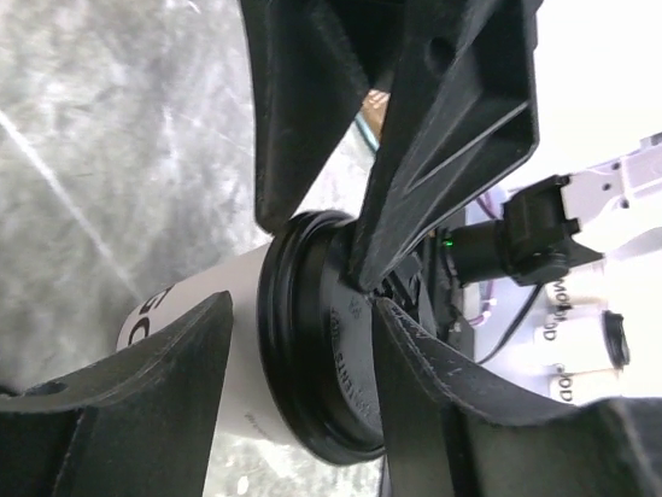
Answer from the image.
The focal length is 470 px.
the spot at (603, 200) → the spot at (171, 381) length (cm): 40
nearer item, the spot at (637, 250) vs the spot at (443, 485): spot at (443, 485)
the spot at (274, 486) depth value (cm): 27
